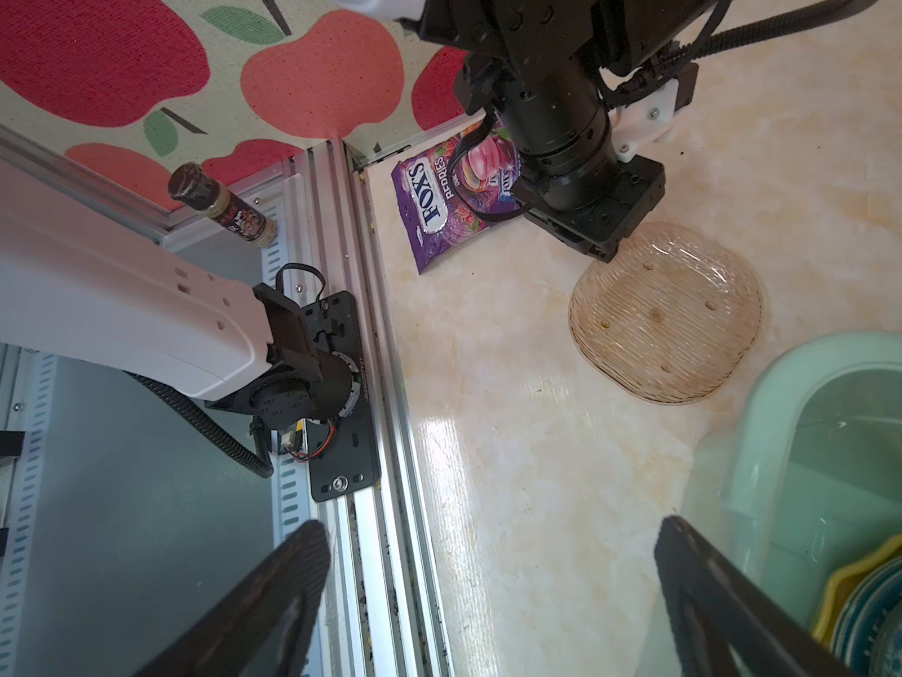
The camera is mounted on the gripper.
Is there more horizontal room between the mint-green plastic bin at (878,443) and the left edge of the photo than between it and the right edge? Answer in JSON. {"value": "yes"}
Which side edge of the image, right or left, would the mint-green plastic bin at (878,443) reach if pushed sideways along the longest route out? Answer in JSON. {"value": "left"}
